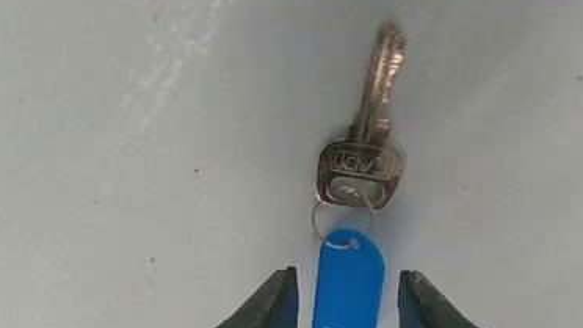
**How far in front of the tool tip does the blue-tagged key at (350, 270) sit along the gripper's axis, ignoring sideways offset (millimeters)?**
I'd say 18 mm.

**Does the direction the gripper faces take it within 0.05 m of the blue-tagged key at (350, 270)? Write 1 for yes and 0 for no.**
1

